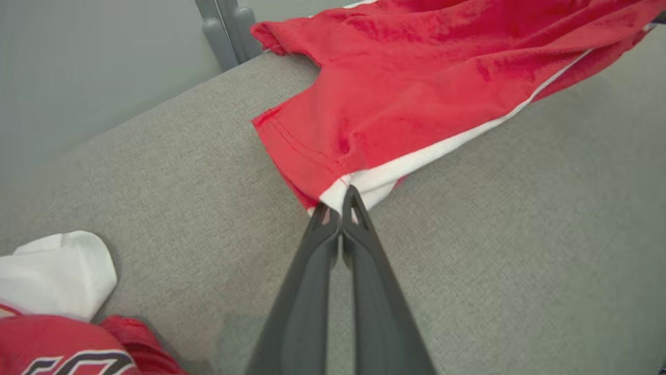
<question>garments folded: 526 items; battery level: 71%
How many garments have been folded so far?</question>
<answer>So far, 526 items have been folded.</answer>
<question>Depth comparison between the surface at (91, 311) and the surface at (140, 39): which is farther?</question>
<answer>the surface at (140, 39)</answer>
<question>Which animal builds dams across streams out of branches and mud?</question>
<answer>The beaver</answer>
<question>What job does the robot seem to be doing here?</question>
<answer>It seems to be handling or folding clothing on a grey surface.</answer>
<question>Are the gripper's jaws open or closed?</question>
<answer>The gripper is closed, with its tips pinched together at the fabric.</answer>
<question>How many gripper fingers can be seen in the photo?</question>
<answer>Two gripper fingers can be seen.</answer>
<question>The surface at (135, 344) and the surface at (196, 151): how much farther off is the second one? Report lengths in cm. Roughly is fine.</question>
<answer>8 cm</answer>
